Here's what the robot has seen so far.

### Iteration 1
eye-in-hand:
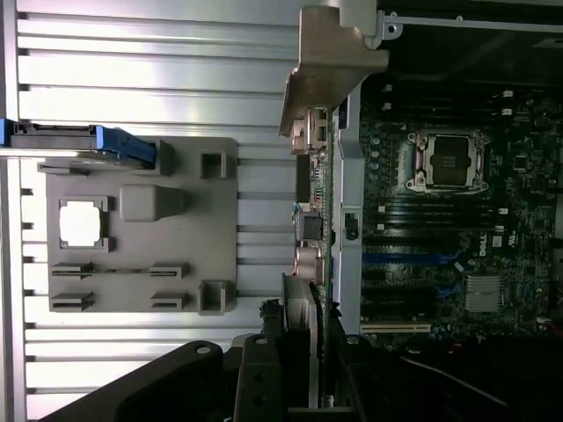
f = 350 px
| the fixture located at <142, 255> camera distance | 40 cm |
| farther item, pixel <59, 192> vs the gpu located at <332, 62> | pixel <59, 192> |
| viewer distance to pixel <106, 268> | 40 cm |
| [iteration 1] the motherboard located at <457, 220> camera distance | 41 cm |
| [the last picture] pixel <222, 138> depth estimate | 40 cm |

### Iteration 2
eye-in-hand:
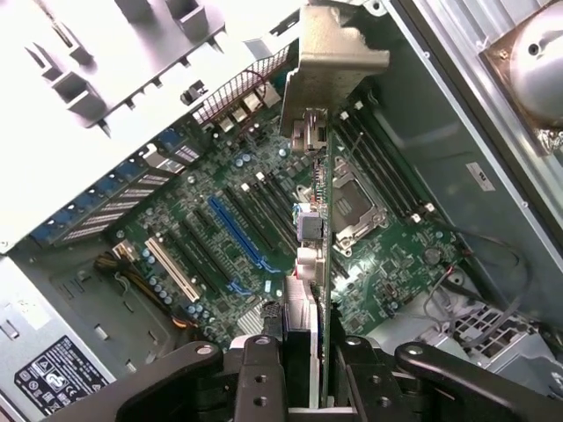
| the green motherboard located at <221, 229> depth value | 39 cm |

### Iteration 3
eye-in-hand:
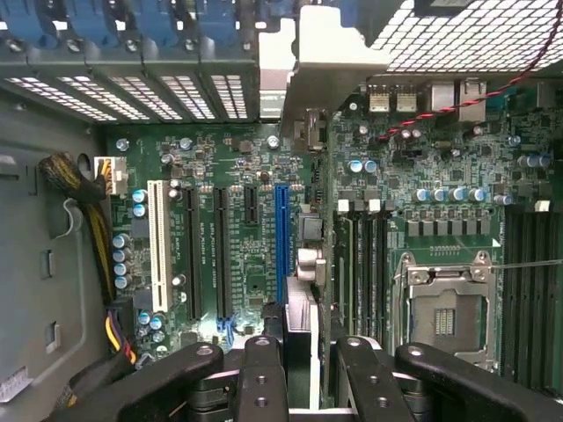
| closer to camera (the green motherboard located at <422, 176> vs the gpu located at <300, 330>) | the gpu |
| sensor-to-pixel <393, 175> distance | 24 cm |

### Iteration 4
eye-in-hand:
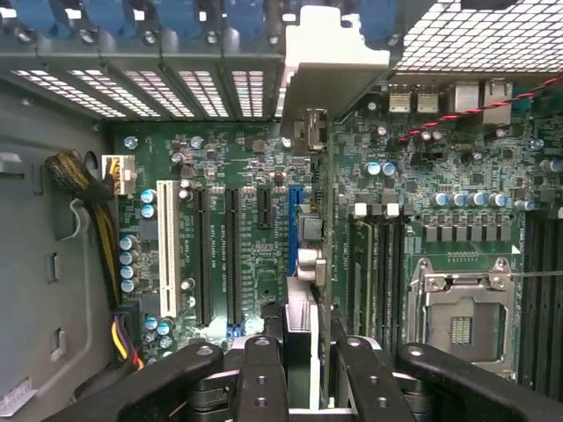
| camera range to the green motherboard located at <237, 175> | 22 cm |
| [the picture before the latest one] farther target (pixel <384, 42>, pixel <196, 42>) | pixel <384, 42> |
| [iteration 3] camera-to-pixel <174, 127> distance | 23 cm |
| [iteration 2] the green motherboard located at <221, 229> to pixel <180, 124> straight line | 14 cm |
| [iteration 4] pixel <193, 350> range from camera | 10 cm |
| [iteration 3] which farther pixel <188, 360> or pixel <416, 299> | pixel <416, 299> |
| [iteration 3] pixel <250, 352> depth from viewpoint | 10 cm |
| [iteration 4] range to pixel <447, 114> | 21 cm |
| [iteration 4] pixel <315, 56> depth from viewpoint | 9 cm |
